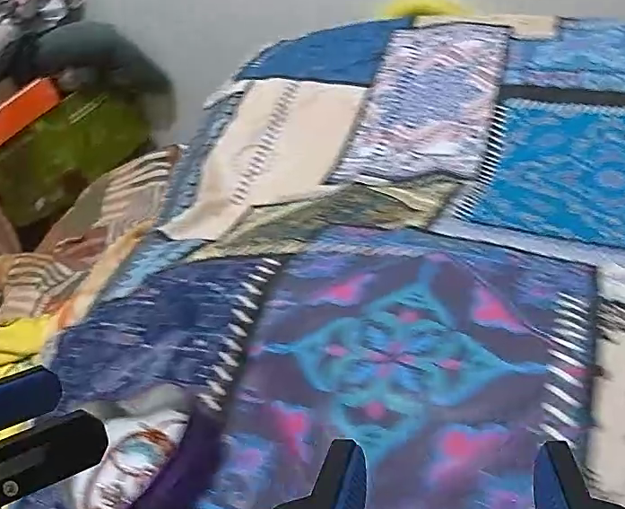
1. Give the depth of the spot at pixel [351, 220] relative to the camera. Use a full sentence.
The camera is separated from the spot at pixel [351, 220] by 43.2 centimeters.
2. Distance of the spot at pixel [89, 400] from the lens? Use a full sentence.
The picture puts the spot at pixel [89, 400] at a depth of 35.1 centimeters.
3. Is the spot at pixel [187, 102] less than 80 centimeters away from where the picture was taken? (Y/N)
N.
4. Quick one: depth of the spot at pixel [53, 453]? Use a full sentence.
The camera is separated from the spot at pixel [53, 453] by 15.5 centimeters.
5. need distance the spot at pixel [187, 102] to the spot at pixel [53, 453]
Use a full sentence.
The distance separating the spot at pixel [187, 102] and the spot at pixel [53, 453] is roughly 178.9 centimeters.
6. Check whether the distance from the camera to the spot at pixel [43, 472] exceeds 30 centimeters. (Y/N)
N.
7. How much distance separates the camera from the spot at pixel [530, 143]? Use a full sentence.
Relative to the camera, the spot at pixel [530, 143] sits at a depth of 55.1 centimeters.
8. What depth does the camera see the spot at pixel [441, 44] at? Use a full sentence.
As far as I can tell, the spot at pixel [441, 44] is 70.9 centimeters from the camera.
